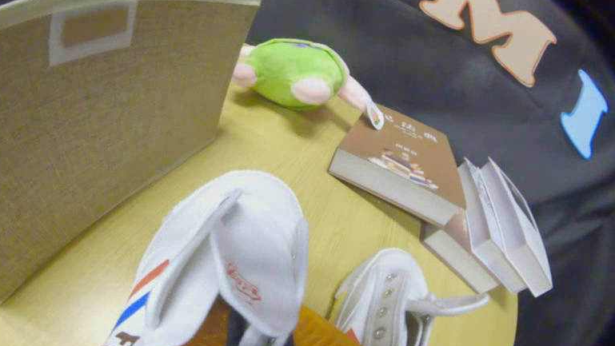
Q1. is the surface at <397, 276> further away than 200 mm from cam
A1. no

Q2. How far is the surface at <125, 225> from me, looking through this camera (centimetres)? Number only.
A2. 16.2

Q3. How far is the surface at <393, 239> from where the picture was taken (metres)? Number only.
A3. 0.291

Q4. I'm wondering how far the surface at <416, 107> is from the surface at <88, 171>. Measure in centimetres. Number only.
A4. 77.8

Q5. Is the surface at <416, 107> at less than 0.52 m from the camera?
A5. no

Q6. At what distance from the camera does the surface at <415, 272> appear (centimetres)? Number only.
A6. 19.0

